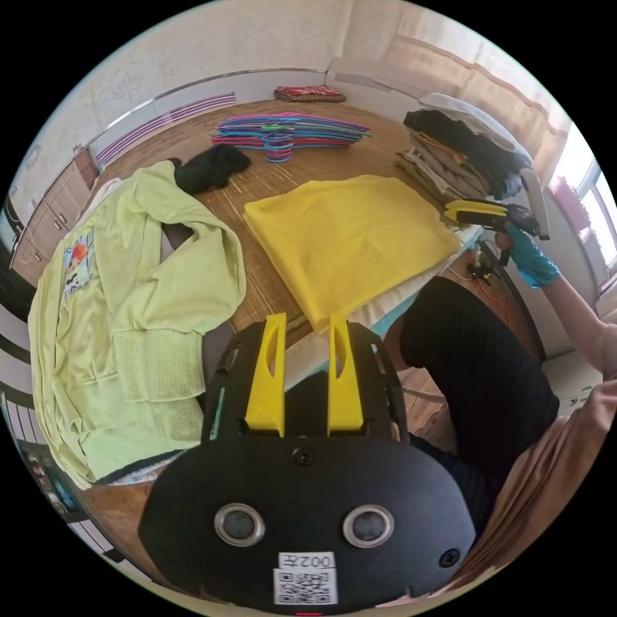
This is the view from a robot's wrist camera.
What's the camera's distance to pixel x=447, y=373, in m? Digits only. 0.256
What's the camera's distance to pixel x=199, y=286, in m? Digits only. 0.167
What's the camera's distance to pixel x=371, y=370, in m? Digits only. 0.080
